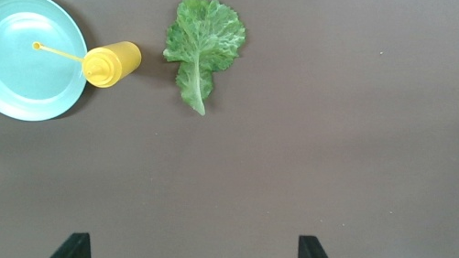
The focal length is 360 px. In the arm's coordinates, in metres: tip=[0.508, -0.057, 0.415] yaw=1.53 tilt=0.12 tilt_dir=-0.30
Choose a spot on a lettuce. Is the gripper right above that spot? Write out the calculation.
Lettuce: at (202, 45)
Going straight down, the gripper lands at: (219, 92)
Error right in the picture ≈ -0.023 m
Error up in the picture ≈ 0.076 m
Picture right, in the arm's axes = (cos(yaw), sin(yaw)) = (cos(1.53), sin(1.53)) = (0.041, 0.999)
Picture up, in the arm's axes = (-sin(yaw), cos(yaw)) = (-0.999, 0.041)
Move = error right * picture right + error up * picture up = -0.023 * (0.041, 0.999) + 0.076 * (-0.999, 0.041) = (-0.077, -0.020) m
Goal = tip + move = (0.508, -0.057) + (-0.077, -0.020) = (0.431, -0.077) m
Length of the move = sqrt((-0.077)^2 + (-0.020)^2) = 0.080 m
Lined up (within 0.02 m)? 0.080 >= 0.02, so no
